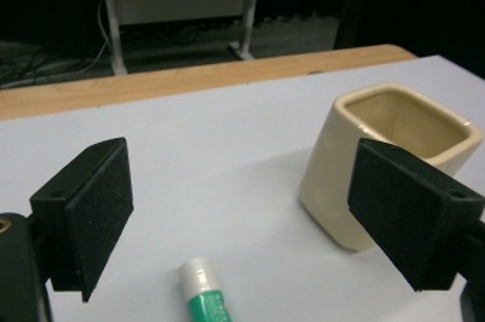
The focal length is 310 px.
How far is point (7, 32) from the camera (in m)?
1.665
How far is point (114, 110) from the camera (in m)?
0.378
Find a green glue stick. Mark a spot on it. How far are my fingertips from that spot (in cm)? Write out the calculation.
Where the fingertips would meet: at (247, 176), depth ≈ 11.2 cm
Green glue stick: at (201, 289), depth ≈ 19.8 cm
Forward = object depth − fingertip depth = 19.8 − 11.2 = 8.6 cm
Right of the fingertips ≈ -2.1 cm
Down from the fingertips ≈ 7.4 cm
Straight-line distance = √(forward² + right² + down²) = √(8.6² + (-2.1)² + 7.4²) = 11.5 cm
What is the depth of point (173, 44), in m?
2.019
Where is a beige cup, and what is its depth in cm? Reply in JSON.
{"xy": [387, 113], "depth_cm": 25.8}
